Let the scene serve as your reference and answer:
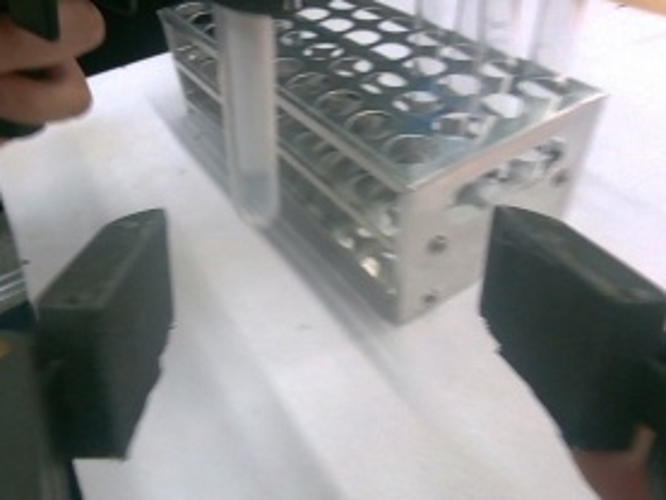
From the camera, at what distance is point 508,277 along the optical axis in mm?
95

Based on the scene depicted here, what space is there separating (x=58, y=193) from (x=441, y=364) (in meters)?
0.250

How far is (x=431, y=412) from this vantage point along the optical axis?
200 millimetres

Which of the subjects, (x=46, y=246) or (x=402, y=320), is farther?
(x=46, y=246)

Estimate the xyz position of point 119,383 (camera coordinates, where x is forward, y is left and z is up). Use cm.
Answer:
(7.4, 3.1, -1.9)

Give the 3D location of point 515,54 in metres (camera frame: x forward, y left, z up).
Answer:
(0.227, -0.077, 0.083)

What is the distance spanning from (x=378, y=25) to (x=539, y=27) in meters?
0.094

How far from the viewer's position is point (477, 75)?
229 millimetres

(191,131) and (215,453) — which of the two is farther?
(191,131)

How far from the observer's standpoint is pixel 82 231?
286mm

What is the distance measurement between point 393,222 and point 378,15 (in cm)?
14.8

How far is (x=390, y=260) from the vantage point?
211 mm

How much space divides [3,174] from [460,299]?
0.991ft

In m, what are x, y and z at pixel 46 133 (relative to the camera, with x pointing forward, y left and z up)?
(0.365, 0.209, 0.085)

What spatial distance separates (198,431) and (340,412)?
0.055m

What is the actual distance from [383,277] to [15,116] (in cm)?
15.5

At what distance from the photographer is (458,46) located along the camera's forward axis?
0.813 ft

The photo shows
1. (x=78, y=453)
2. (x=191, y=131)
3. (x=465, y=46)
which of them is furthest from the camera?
(x=191, y=131)

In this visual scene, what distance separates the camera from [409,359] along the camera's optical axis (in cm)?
21.7

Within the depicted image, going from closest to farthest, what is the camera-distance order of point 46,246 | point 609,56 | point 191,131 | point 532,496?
point 532,496, point 46,246, point 191,131, point 609,56

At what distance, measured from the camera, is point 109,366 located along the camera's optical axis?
0.232ft

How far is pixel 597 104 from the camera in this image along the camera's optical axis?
0.218 meters
